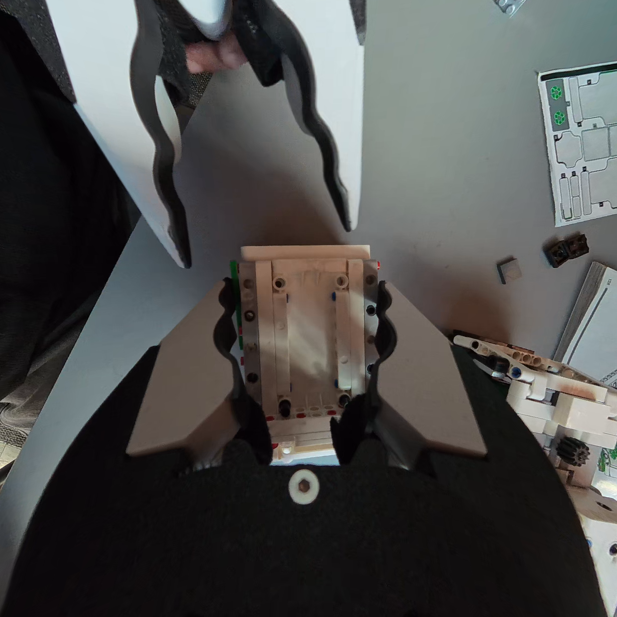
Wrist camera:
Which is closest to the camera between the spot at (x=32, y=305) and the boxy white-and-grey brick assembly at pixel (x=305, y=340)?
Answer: The boxy white-and-grey brick assembly at pixel (x=305, y=340)
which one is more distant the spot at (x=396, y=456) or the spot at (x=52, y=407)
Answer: The spot at (x=52, y=407)
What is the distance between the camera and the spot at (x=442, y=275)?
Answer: Around 203 millimeters
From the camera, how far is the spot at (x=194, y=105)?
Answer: Around 177 millimeters
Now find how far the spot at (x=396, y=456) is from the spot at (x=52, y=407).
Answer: Around 222 millimeters
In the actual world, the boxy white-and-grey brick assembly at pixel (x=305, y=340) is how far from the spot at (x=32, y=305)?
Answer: Around 242 millimeters
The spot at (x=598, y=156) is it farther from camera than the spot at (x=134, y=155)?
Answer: Yes
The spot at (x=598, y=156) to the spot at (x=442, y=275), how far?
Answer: Around 164 millimeters
